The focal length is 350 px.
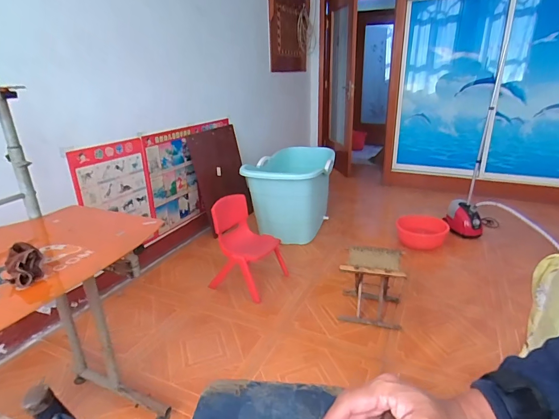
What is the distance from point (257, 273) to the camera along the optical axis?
204.0cm

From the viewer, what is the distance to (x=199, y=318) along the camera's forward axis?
67.55 inches

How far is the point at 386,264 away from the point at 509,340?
0.602 m

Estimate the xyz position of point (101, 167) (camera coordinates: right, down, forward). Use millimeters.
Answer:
(-900, -211, 1815)

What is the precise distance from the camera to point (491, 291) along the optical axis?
1.820m

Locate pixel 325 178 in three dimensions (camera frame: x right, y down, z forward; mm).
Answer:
(302, -200, 2302)

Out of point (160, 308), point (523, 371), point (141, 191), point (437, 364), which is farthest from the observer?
point (141, 191)

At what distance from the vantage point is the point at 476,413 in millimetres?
320

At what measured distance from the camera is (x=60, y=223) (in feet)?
3.745

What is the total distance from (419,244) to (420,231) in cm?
8.7

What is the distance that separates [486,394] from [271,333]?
4.502ft

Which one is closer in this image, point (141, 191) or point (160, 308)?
point (160, 308)

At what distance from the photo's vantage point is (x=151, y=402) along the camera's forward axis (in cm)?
127.3

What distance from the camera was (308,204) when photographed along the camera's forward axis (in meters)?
2.433

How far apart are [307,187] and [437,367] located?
1239 millimetres

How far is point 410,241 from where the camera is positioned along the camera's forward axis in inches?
88.62

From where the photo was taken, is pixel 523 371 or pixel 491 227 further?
pixel 491 227

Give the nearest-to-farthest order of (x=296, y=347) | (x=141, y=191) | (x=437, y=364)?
(x=437, y=364) < (x=296, y=347) < (x=141, y=191)

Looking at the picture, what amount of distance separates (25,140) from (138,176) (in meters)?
0.577

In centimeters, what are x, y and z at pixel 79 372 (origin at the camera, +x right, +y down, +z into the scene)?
(-77.7, 63.6, 139.4)

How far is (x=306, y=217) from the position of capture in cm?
257.2

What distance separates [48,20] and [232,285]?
56.38 inches
